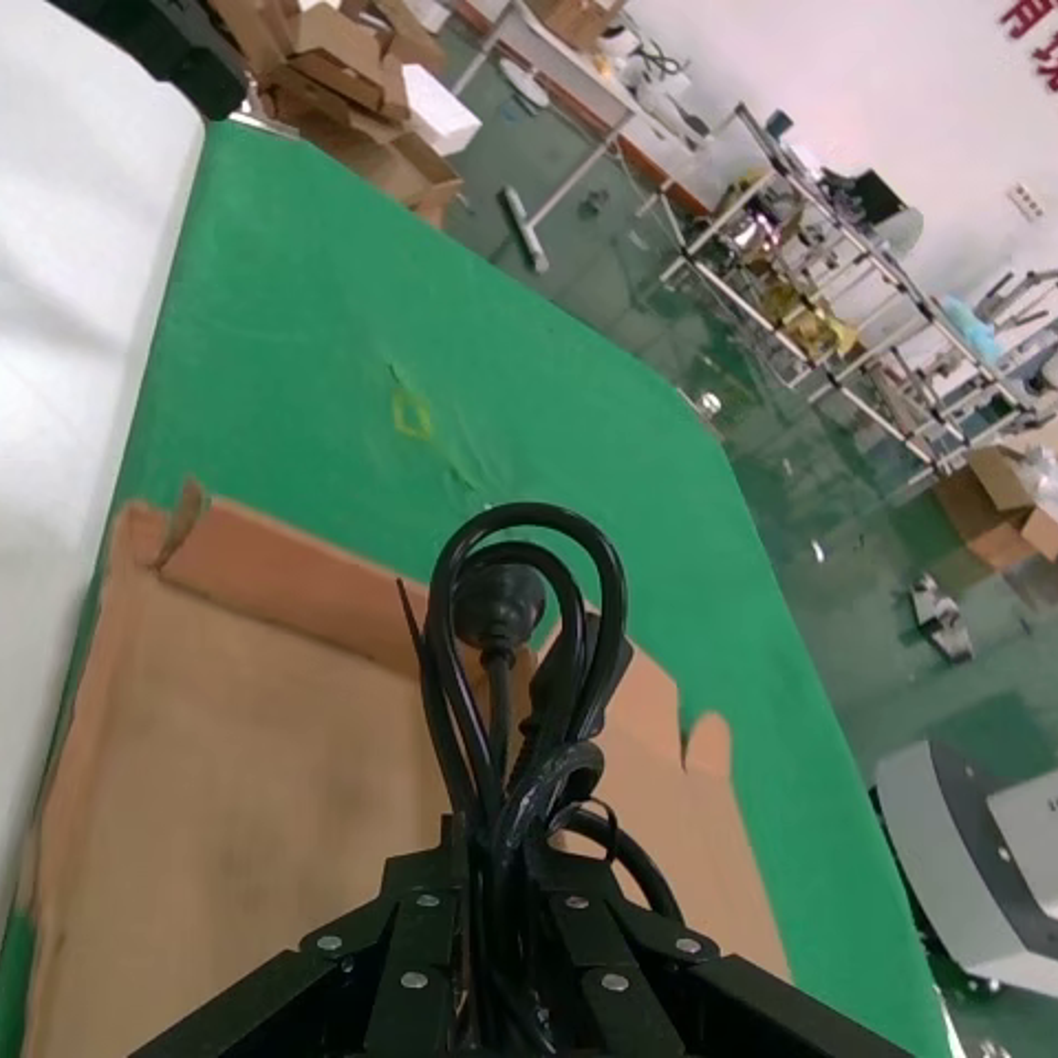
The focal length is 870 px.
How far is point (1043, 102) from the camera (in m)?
4.508
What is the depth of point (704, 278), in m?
4.542
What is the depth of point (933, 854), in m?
1.966
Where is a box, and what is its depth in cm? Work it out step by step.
Pixel: (999, 523)
Edge pixels: (964, 468), (1030, 556)
Size in the image = √((1030 − 964)² + (556 − 468)²) = 110 px
True size ≈ 59.8 cm
Depth = focal length × true size / size in the image = 870 × 59.8 / 110 = 473.0 cm
